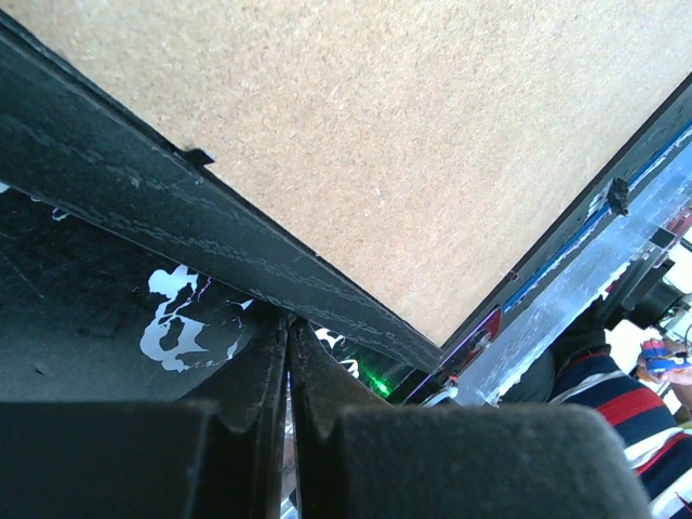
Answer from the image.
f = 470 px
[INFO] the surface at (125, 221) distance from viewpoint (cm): 7
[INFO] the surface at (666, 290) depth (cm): 108
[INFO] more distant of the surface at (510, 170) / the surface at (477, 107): surface at (510, 170)
